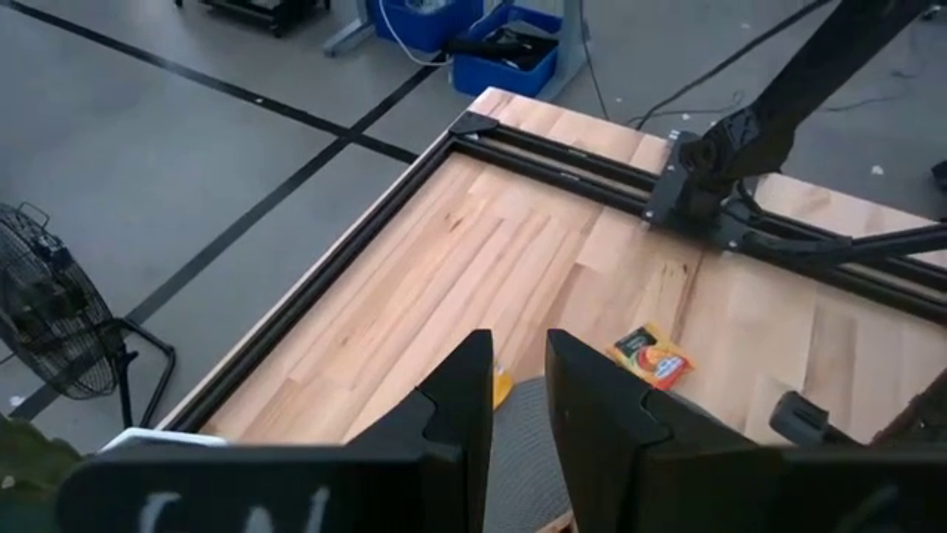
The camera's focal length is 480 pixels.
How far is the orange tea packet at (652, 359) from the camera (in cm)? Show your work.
Physical size ≈ 6.9 cm
Endpoints: (628, 335), (674, 381)
Size in the image = √((674 - 628)² + (381 - 335)²) = 65 px
Depth = focal length · physical size / size in the image = 480 · 6.9 / 65 = 51.0 cm
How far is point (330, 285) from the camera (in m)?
0.589
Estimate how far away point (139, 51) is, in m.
2.641
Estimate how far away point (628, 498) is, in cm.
6.2
